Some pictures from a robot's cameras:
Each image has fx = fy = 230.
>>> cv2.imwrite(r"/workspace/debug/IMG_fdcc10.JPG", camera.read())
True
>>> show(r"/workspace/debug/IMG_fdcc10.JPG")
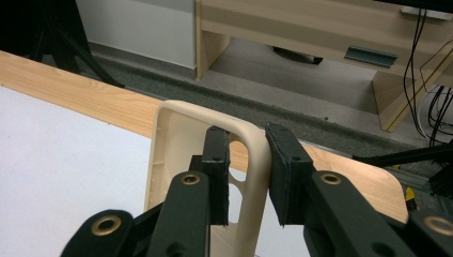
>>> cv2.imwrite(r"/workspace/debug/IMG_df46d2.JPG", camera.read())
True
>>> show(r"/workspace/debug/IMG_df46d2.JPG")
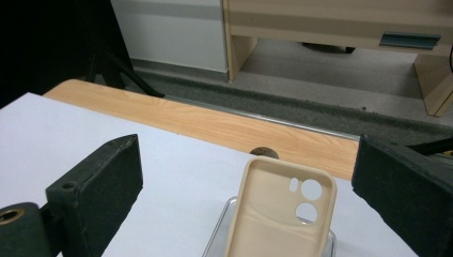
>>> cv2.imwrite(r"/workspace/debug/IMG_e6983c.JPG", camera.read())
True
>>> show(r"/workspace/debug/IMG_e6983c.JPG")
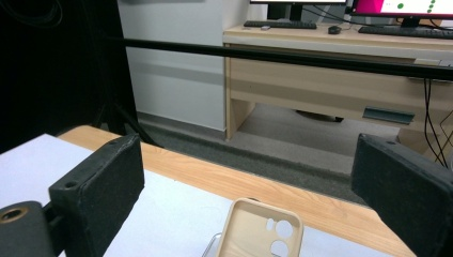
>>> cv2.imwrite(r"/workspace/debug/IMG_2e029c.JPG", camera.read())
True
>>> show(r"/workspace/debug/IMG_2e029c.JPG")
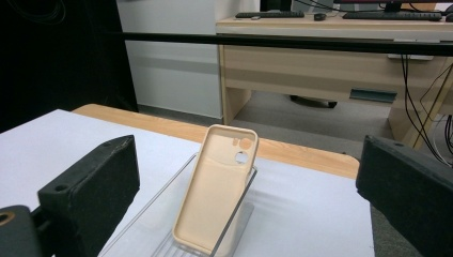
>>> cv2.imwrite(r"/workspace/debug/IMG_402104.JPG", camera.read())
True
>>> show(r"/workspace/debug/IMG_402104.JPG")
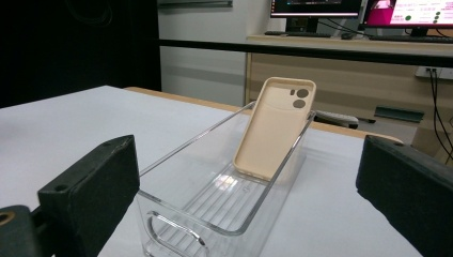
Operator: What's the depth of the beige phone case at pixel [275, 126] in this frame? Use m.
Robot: about 0.33 m
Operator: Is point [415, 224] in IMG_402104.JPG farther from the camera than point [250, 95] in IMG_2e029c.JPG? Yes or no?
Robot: no
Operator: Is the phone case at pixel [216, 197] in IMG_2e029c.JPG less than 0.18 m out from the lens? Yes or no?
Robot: no
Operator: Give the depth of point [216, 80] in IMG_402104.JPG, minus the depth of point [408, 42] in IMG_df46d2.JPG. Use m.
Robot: 0.67 m
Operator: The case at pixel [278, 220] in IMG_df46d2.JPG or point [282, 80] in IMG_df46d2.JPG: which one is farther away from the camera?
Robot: point [282, 80] in IMG_df46d2.JPG
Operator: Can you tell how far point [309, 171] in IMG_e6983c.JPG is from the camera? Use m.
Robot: about 1.43 m
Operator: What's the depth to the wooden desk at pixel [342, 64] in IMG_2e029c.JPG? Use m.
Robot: about 1.24 m
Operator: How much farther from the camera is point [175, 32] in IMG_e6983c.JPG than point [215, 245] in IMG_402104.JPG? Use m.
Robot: 1.28 m
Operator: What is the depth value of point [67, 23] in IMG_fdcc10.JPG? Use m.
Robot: about 1.27 m
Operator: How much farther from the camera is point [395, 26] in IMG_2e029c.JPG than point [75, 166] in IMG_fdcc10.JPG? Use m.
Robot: 0.82 m
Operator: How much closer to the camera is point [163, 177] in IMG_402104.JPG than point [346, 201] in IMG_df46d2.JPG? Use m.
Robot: 0.07 m
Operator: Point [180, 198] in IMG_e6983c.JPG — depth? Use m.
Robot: about 0.41 m
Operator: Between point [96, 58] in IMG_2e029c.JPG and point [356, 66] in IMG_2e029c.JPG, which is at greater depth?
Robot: point [96, 58] in IMG_2e029c.JPG
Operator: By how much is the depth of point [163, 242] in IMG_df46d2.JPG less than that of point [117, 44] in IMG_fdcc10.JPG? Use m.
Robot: 1.31 m
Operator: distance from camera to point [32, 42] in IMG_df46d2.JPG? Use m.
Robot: about 1.18 m
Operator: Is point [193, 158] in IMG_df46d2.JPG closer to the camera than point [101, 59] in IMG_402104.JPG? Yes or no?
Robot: yes
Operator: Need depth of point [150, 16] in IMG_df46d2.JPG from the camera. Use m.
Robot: about 1.48 m
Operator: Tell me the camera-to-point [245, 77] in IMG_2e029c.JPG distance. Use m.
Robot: about 1.53 m
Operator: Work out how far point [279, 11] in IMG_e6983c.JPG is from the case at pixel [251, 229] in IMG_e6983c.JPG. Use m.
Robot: about 1.92 m
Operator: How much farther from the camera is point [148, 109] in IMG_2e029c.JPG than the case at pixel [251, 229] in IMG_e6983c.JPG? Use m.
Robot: 1.76 m
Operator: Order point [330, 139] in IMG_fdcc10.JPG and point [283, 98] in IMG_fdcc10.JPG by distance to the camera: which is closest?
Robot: point [330, 139] in IMG_fdcc10.JPG
